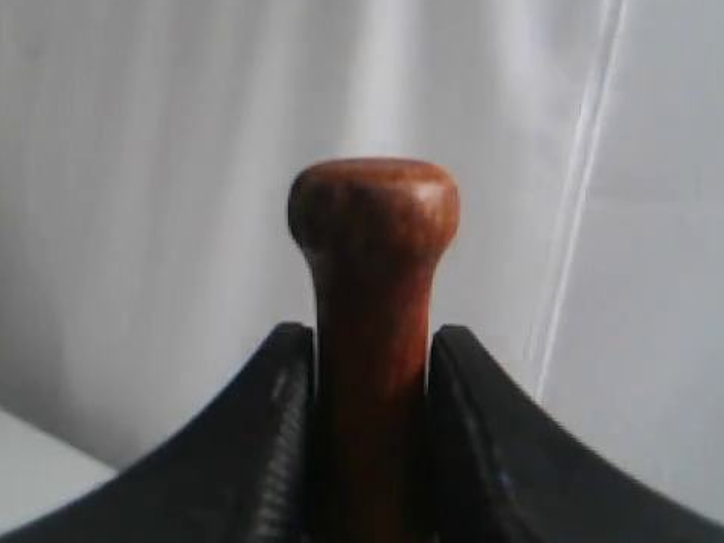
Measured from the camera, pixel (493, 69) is 73.7 centimetres away.
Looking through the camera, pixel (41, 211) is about 114.8 centimetres away.
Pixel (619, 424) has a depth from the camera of 72.3 centimetres.
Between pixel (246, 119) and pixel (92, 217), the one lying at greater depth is pixel (92, 217).
